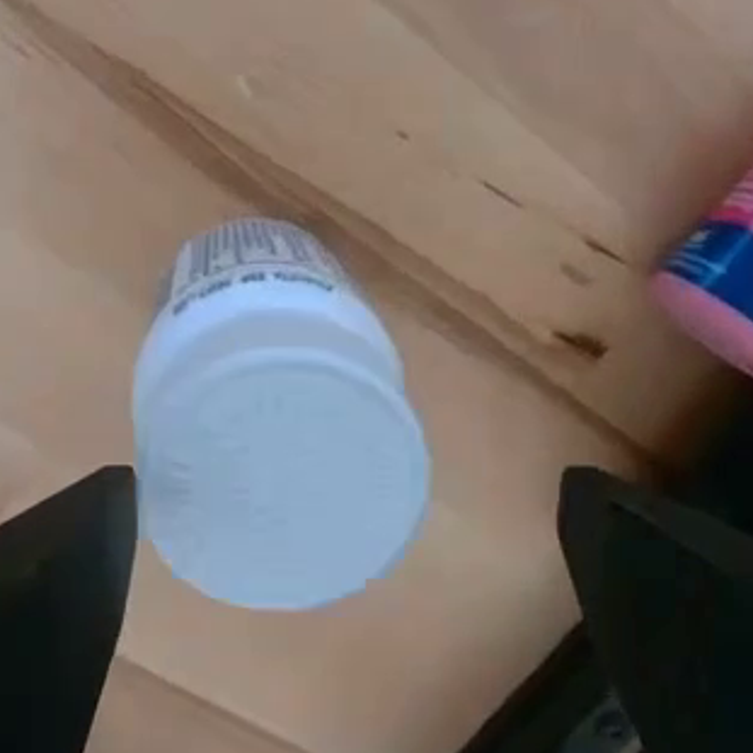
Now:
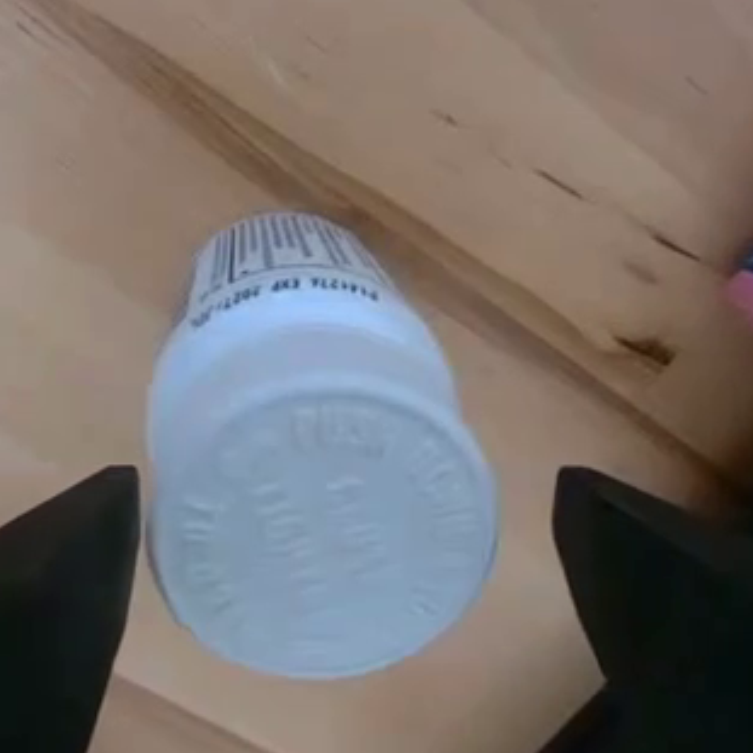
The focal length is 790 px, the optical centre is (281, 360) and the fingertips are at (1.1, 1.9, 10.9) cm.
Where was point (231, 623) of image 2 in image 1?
[206, 558]
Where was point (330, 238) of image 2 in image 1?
[295, 239]
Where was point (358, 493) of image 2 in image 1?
[314, 449]
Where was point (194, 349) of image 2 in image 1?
[174, 332]
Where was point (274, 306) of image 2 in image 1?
[243, 295]
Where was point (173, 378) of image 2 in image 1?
[155, 357]
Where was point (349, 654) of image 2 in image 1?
[305, 589]
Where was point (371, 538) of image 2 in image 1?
[325, 488]
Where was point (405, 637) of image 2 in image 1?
[354, 576]
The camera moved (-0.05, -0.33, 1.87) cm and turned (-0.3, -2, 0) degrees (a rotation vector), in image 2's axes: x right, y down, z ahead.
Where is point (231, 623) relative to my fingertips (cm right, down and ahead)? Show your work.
Match in image 1: (206, 558)
Lens distortion: small
With the camera's turn undone = (206, 558) rotated by (0.3, 2, 0) degrees = (234, 553)
Shift in y = 553 - 623 = -70 px
Pixels from centre = 553 - 360 = 193 px
Depth = (focal length * move down - pixels from centre * move ahead) / shift = (790 * (-0.33) - 193 * 1.87) / (-70) = (-260.7 - 360.91) / (-70) = -621.61 / (-70) = 8.9 cm
Right of the camera = (x - centre x) * depth / focal length = (231 - 281) * 8.9 / 790 = -0.6 cm
Down from the camera = (y - centre y) * depth / focal length = (623 - 360) * 8.9 / 790 = 3.0 cm
Offset = (right, down, depth) - fingertips = (-0.6, 3.0, 8.9) - (1.1, 1.9, 10.9) = (-1.7, 1.1, -2.0) cm
Is that point where the fingertips would close? yes
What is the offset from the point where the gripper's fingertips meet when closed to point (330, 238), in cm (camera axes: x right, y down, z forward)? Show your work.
Match in image 1: (295, 239)
Lens distortion: small
With the camera's turn undone = (295, 239) rotated by (0.3, 2, 0) degrees = (323, 235)
Shift in x = 323 - 330 = -7 px, too small to triangulate
Estimated depth ≈ 15.4 cm
Right of the camera = (x - centre x) * depth / focal length = (330 - 281) * 15.4 / 790 = 1.0 cm
Down from the camera = (y - centre y) * depth / focal length = (238 - 360) * 15.4 / 790 = -2.4 cm
Offset = (right, down, depth) - fingertips = (1.0, -2.4, 15.4) - (1.1, 1.9, 10.9) = (-0.1, -4.3, 4.5) cm
Is that point where the fingertips would close? no
